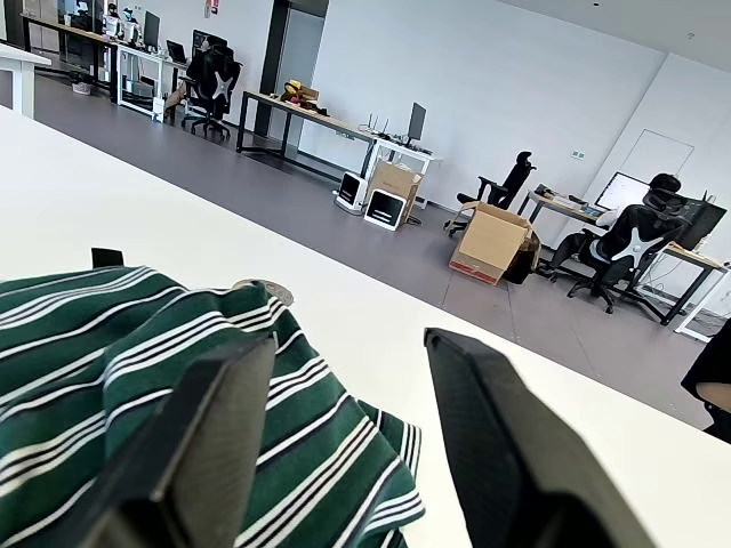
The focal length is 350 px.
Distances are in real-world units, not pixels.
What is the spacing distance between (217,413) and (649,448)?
1.351 feet

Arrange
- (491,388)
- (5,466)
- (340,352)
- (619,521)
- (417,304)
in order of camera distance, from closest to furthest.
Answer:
1. (619,521)
2. (491,388)
3. (5,466)
4. (340,352)
5. (417,304)

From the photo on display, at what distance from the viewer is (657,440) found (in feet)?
1.119

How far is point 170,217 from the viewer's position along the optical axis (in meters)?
0.407

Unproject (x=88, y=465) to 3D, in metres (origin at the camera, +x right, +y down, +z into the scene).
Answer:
(-0.103, 0.063, 0.129)

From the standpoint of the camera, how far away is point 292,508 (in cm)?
12.4

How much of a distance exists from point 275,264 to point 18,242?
0.713 feet

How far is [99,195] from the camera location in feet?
1.303

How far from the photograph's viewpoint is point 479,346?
0.266 feet

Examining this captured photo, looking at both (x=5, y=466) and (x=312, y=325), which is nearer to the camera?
(x=5, y=466)

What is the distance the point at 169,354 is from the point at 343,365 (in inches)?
6.61

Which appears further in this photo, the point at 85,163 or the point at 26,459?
the point at 85,163

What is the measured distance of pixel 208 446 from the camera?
0.066 meters

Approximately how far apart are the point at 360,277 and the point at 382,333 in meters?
0.106

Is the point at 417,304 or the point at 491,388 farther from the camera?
the point at 417,304

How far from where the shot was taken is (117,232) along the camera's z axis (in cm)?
34.7

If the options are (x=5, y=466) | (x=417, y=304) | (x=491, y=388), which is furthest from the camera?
(x=417, y=304)

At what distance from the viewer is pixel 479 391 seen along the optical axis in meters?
0.068

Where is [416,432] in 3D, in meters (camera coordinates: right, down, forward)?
(0.031, 0.079, 0.204)

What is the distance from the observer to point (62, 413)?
0.139 metres

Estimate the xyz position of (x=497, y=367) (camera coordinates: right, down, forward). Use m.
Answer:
(0.028, 0.015, 0.074)

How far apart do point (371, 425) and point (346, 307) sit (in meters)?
0.193

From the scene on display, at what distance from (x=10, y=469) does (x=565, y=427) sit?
176mm
